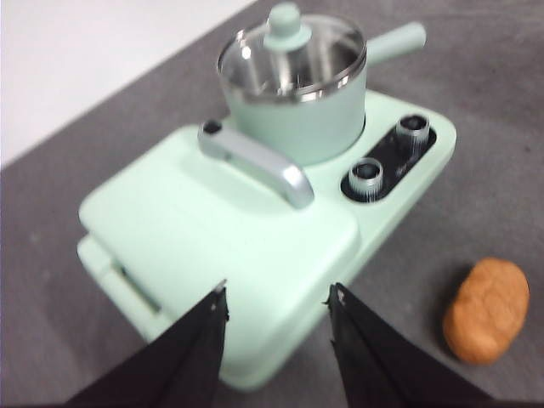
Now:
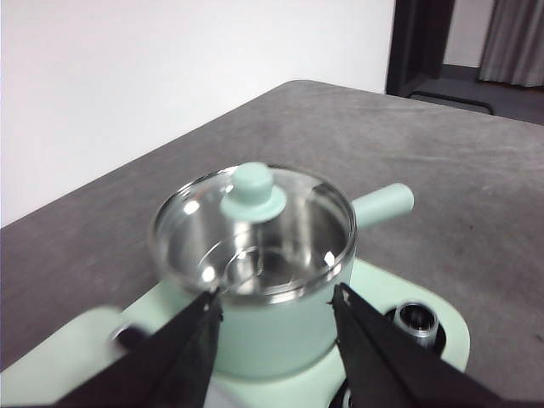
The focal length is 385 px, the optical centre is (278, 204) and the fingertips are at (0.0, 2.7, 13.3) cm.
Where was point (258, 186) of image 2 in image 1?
[289, 20]
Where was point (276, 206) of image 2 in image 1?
[304, 36]
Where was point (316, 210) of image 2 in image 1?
[339, 45]
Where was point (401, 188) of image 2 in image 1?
[415, 26]
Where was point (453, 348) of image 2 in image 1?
[440, 145]
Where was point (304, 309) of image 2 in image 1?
[323, 109]
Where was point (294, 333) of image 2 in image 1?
[318, 128]
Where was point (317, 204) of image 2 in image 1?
[339, 40]
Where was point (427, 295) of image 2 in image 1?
[429, 112]
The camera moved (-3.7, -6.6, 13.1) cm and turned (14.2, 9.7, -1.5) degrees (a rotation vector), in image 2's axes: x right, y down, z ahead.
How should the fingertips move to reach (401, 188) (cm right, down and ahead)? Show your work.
Same point in image 1: (415, 26)
Lens distortion: small
With the camera's turn undone = (415, 26) rotated by (-14.2, -9.7, 1.5) degrees = (340, 139)
Disparity in x = 340 − 401 = -61 px
Pixels from centre = 340 − 278 = 62 px
Depth = (focal length × move right − pixels from centre × move ahead) / disparity = (385 × (-3.7) − 62 × 13.1) / (-61) = (-1424.5 − 812.2) / (-61) = -2236.7 / (-61) = 36.7 cm
Right of the camera = (x − centre x) × depth / focal length = (401 − 278) × 36.7 / 385 = 11.7 cm
Down from the camera = (y − centre y) × depth / focal length = (188 − 204) × 36.7 / 385 = -1.5 cm
Offset = (right, down, depth) − fingertips = (11.7, -1.5, 36.7) − (0.0, 2.7, 13.3) = (11.7, -4.2, 23.4) cm
Between the fingers? no
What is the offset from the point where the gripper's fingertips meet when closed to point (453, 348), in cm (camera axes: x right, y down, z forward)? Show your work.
Same point in image 1: (440, 145)
Lens distortion: small
With the camera's turn undone = (440, 145) rotated by (-14.2, -9.7, 1.5) degrees = (367, 245)
Disparity in y = 245 − 348 = -103 px
Pixels from centre = 245 − 204 = 41 px
Depth = (focal length × move down − pixels from centre × move ahead) / disparity = (385 × (-6.6) − 41 × 13.1) / (-103) = (-2541 − 537.1) / (-103) = -3078.1 / (-103) = 29.9 cm
Right of the camera = (x − centre x) × depth / focal length = (453 − 278) × 29.9 / 385 = 13.6 cm
Down from the camera = (y − centre y) × depth / focal length = (348 − 204) × 29.9 / 385 = 11.2 cm
Offset = (right, down, depth) − fingertips = (13.6, 11.2, 29.9) − (0.0, 2.7, 13.3) = (13.6, 8.5, 16.6) cm
Between the fingers? no
